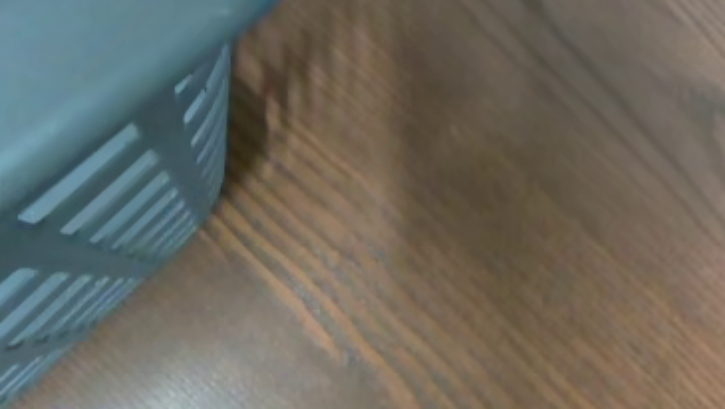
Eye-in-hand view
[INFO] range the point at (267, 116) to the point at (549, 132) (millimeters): 159
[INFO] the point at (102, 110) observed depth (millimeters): 88
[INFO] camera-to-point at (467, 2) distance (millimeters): 378
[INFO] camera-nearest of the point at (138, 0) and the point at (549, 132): point at (138, 0)
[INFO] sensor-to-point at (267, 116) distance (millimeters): 353
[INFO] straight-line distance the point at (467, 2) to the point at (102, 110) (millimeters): 323
